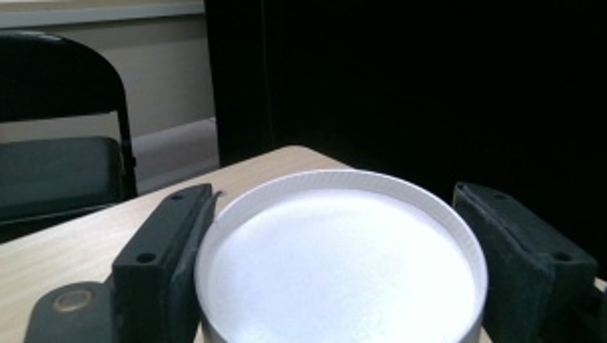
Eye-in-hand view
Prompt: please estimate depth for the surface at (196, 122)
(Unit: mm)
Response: 1878 mm.

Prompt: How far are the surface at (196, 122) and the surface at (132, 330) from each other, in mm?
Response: 1875 mm.

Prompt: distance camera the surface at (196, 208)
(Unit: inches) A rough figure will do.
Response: 4 in.

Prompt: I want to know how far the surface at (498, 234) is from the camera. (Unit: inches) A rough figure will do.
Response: 3 in.

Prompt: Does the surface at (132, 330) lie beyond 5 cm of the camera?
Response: Yes.

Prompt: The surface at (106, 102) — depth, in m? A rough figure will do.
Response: 0.84 m.

